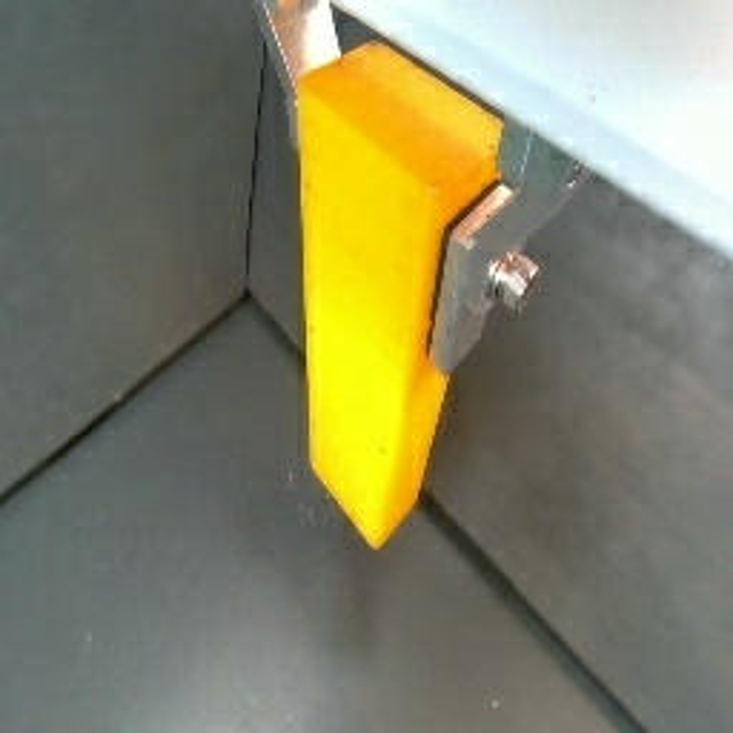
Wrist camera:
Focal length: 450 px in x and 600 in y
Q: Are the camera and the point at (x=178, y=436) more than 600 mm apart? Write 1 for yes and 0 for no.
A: 0
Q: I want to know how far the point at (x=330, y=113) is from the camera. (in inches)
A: 4.6 in
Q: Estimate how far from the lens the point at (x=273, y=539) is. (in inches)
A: 10.4 in
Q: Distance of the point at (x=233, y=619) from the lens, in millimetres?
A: 242 mm
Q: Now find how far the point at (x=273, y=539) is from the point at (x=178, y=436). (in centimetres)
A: 8.4 cm
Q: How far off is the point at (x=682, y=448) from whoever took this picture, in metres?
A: 0.212 m
